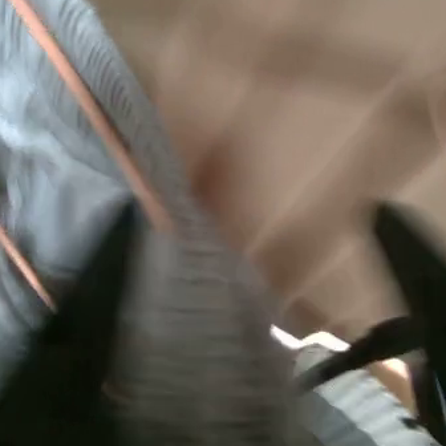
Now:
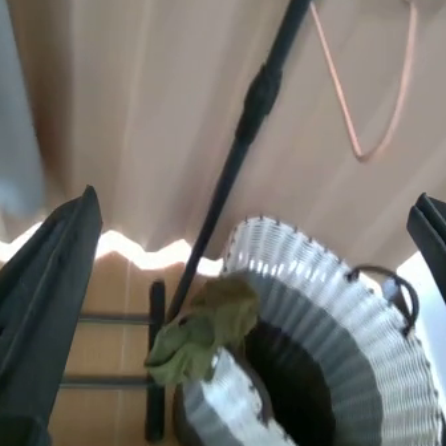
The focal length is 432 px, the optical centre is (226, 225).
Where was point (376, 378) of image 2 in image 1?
out of view
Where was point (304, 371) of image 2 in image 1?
out of view
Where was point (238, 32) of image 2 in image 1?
[328, 178]
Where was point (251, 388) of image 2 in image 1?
out of view
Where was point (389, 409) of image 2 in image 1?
out of view
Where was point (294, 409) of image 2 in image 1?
out of view
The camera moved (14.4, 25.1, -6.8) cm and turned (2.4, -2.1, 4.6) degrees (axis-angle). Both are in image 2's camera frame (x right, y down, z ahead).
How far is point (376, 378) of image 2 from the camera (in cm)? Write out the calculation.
In image 1: out of view, so can't triangulate
Depth ≈ 78.3 cm
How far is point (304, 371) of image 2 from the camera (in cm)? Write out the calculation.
In image 1: out of view, so can't triangulate
Depth ≈ 90.8 cm
